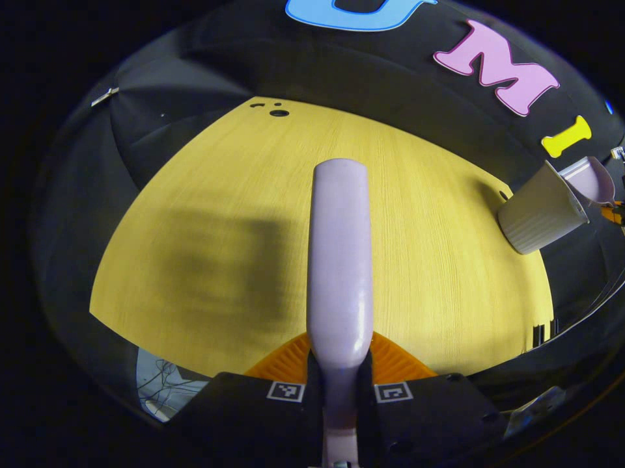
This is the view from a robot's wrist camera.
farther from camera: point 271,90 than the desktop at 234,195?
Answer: yep
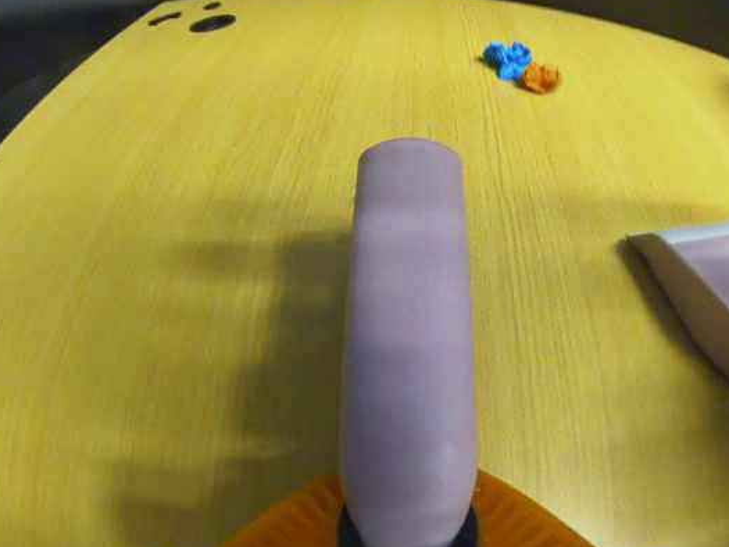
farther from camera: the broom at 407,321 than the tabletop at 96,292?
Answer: nope
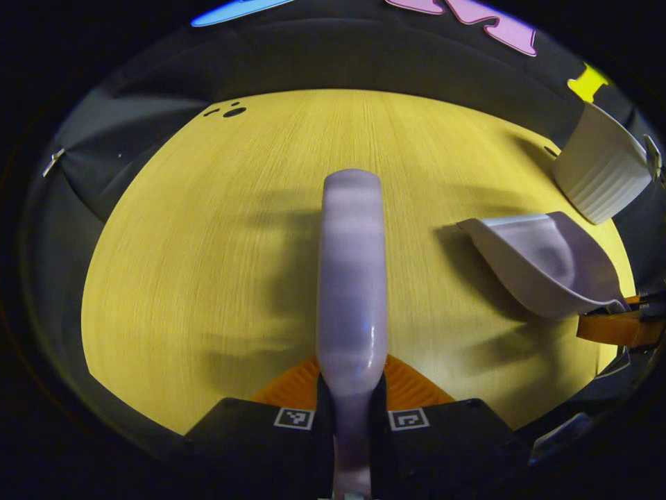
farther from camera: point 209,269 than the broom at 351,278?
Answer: yep
